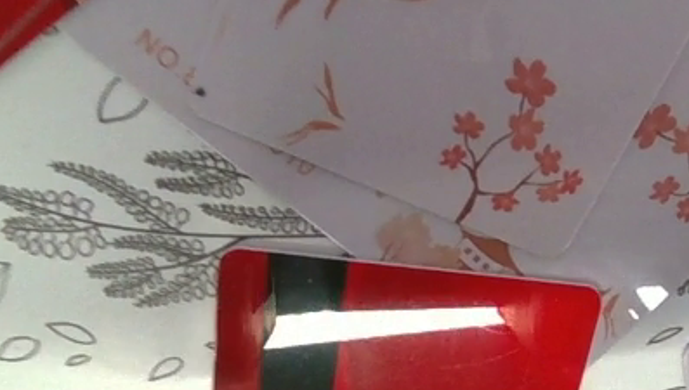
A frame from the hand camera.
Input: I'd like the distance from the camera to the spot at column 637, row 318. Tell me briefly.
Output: About 10.5 centimetres from the camera.
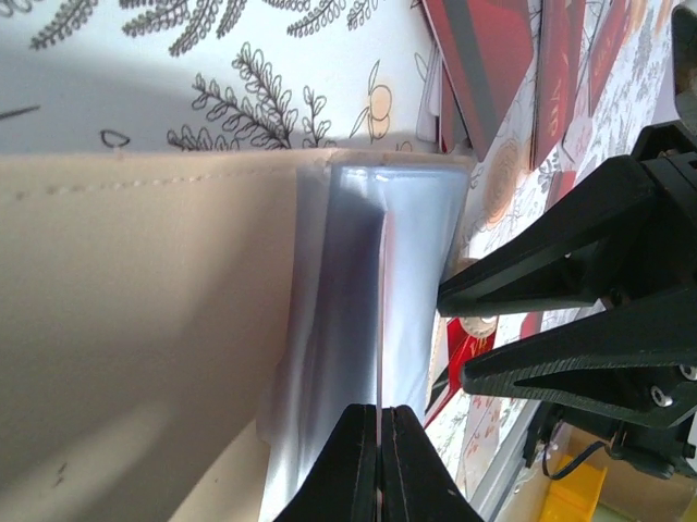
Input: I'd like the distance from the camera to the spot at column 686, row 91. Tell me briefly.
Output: About 12.5 centimetres from the camera.
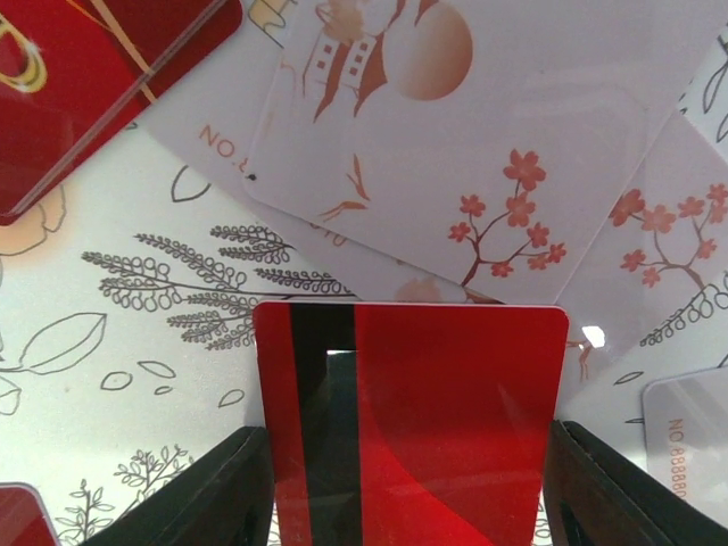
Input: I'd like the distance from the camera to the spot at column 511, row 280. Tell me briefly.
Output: About 7.9 centimetres from the camera.
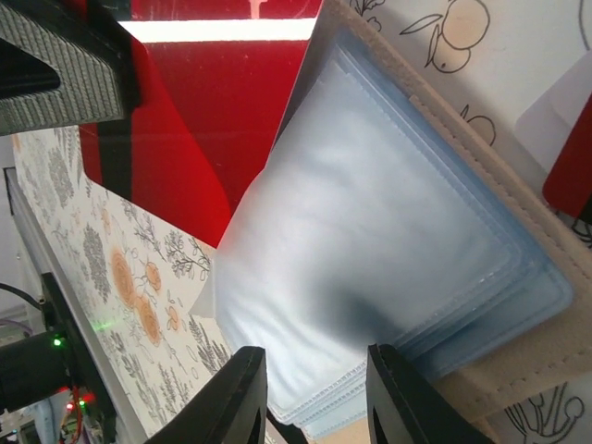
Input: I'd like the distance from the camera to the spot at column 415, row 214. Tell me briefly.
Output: About 7.7 centimetres from the camera.
